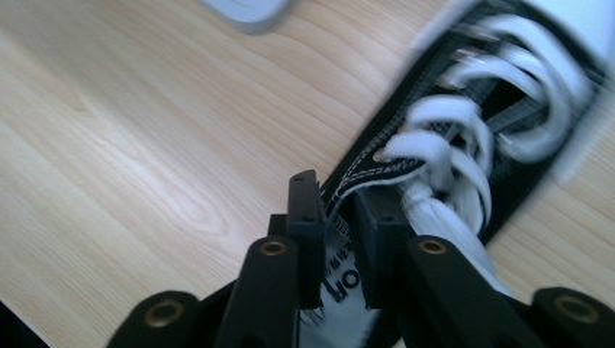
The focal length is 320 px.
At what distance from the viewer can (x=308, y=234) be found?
78 mm

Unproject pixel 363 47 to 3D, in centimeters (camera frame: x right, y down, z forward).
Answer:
(3.3, -7.4, 18.3)

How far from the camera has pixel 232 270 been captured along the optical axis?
0.586ft

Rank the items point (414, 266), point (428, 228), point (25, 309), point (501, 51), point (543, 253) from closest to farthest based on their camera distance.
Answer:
point (414, 266), point (428, 228), point (501, 51), point (543, 253), point (25, 309)

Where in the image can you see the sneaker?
(464,138)

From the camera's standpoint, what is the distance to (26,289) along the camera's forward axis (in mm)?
189

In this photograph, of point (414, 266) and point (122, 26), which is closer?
point (414, 266)

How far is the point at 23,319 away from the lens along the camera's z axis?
7.38 inches

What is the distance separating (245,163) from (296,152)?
0.099 ft

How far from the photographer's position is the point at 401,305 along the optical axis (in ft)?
0.250

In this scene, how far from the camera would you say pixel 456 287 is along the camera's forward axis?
0.059 meters

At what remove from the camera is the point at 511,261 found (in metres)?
0.166

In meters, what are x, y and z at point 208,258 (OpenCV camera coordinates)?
(-0.057, 0.049, 0.180)

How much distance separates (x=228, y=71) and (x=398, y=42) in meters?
0.101

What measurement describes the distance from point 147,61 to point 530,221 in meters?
0.239

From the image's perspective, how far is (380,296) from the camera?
0.079 meters

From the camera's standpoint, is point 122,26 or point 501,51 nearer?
point 501,51
